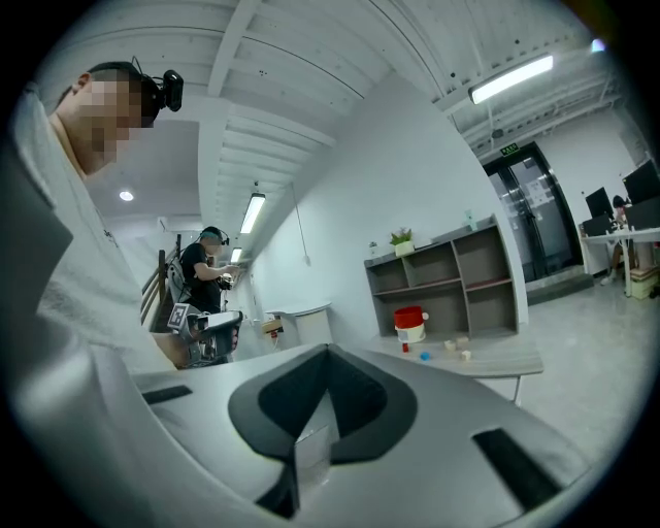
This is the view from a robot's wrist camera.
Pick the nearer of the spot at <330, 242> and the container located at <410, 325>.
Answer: the container located at <410, 325>
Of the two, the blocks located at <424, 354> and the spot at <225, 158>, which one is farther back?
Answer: the spot at <225, 158>
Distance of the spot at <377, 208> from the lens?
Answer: ~1.21 m
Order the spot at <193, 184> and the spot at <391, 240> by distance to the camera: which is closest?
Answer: the spot at <391, 240>
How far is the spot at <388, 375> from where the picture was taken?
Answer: ~0.07 m
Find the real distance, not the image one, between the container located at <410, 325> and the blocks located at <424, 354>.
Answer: ~0.24 m
